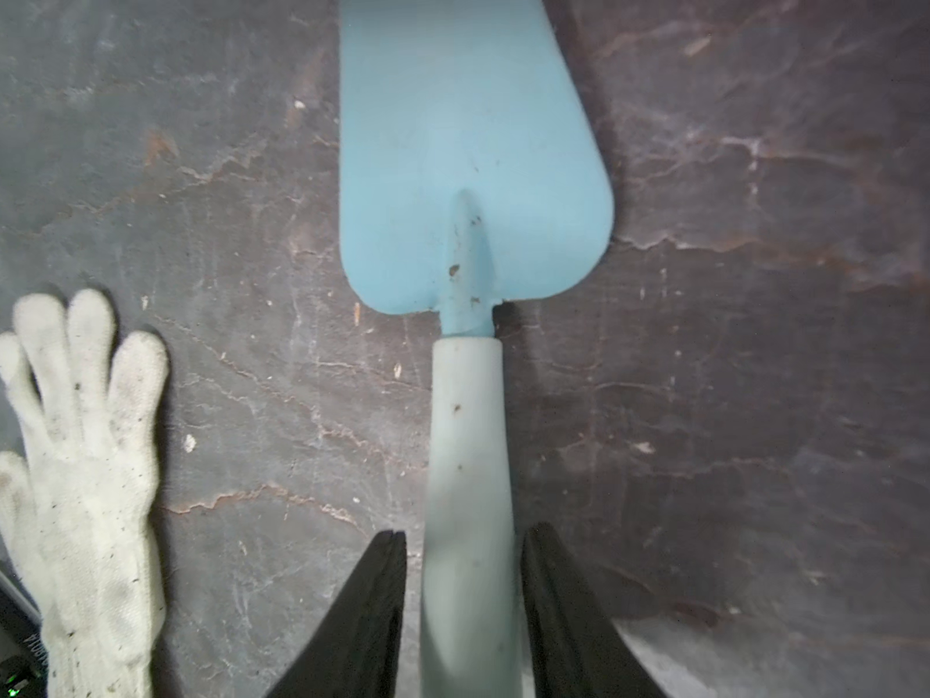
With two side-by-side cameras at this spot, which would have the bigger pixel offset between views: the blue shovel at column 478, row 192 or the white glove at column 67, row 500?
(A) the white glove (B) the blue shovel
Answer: B
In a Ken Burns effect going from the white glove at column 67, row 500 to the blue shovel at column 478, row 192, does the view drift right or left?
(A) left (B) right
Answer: B
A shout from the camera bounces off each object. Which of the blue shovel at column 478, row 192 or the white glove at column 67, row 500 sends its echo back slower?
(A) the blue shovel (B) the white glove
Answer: B
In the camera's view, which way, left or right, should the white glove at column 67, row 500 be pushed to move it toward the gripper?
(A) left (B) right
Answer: B
